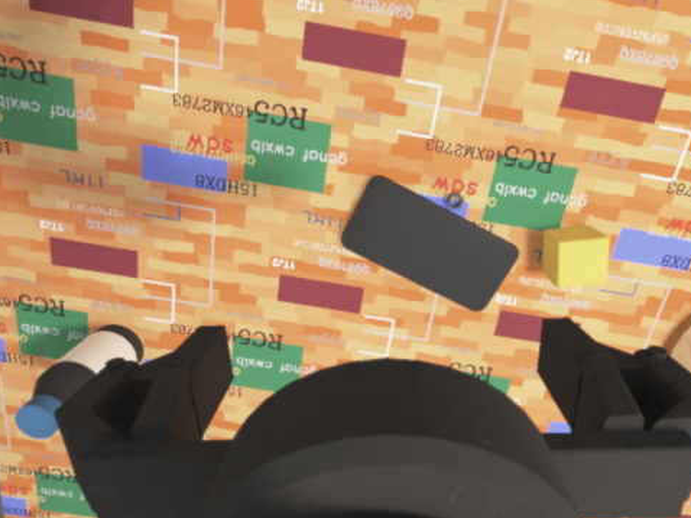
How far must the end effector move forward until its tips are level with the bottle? 17.8 cm
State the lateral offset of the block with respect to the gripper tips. right by 15.4 cm
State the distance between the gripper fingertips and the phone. 25.5 cm
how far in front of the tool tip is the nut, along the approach 25.1 cm
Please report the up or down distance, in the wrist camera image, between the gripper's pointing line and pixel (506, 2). up by 13.8 cm
